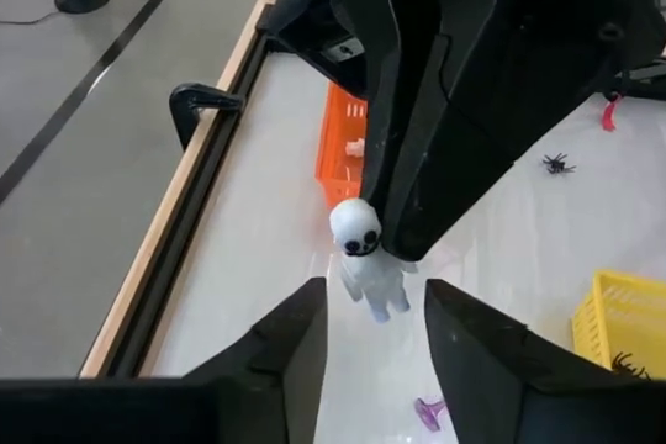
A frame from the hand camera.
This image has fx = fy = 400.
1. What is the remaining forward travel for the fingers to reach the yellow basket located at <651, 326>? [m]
0.176m
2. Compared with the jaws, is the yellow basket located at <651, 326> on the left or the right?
right
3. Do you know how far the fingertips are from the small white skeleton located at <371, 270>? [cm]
1.4cm
